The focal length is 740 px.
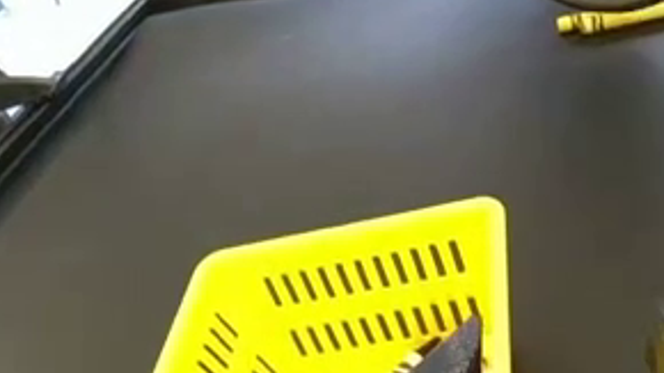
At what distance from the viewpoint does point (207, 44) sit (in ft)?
1.978

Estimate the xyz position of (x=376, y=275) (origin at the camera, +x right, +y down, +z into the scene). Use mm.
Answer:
(17, 32, 266)

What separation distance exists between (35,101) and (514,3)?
35.2 cm

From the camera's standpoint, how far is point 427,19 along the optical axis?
50.2 cm

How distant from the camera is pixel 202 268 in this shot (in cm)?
27.8

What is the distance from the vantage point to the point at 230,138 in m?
0.476

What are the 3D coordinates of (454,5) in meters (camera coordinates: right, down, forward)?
(0.085, -0.124, 0.506)

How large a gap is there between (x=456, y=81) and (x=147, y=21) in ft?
1.171

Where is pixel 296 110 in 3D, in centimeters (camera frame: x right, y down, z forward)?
(-1.9, -4.6, 47.2)

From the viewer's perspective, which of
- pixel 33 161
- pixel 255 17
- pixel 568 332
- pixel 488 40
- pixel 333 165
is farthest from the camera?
pixel 255 17

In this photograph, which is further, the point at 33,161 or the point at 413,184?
the point at 33,161

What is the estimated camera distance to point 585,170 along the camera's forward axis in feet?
1.075

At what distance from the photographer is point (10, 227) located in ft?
1.603

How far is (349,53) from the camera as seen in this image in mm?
508

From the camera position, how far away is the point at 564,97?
37.7 centimetres

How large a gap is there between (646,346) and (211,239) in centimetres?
23.2

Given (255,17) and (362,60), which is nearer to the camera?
(362,60)

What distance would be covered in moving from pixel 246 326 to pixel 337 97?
0.708ft

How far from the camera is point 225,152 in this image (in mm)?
465

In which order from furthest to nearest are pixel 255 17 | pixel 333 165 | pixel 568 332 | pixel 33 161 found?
1. pixel 255 17
2. pixel 33 161
3. pixel 333 165
4. pixel 568 332

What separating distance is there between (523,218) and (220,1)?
428mm

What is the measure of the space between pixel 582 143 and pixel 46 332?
0.275m
